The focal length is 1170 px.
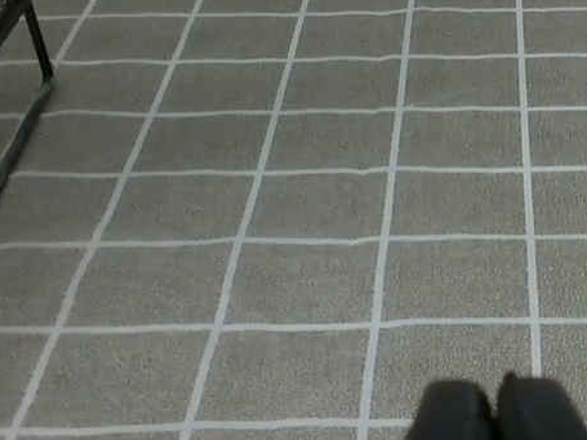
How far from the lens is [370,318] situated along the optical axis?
1.254 ft

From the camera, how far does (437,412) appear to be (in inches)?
4.13

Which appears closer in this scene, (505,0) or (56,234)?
(56,234)

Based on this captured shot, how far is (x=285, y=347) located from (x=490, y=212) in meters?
0.093

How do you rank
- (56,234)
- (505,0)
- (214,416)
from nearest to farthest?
(214,416) < (56,234) < (505,0)

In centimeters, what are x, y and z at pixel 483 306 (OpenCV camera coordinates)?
(6.2, 2.8, 37.9)

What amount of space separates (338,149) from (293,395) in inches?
5.05

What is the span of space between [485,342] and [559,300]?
3.1cm

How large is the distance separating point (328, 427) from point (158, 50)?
24.3cm

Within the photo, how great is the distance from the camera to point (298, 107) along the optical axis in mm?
486

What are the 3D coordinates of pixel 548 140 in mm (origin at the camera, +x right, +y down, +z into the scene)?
(99, -31, 445)

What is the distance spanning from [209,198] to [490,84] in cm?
12.8

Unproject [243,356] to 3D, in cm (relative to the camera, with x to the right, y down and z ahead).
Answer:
(-1.5, 4.3, 37.8)

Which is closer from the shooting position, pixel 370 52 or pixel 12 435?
pixel 12 435

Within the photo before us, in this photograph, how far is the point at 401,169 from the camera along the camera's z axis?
1.453ft

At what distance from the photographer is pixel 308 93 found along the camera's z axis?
49.4 cm

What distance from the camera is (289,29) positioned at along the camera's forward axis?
21.10 inches

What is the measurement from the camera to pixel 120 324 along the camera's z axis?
0.397m

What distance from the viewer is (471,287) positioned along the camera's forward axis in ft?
1.269

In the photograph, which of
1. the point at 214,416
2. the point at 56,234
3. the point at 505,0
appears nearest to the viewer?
the point at 214,416

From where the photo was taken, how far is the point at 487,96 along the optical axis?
0.474 meters

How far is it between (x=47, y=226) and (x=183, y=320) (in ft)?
0.267

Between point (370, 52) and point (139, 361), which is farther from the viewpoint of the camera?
point (370, 52)
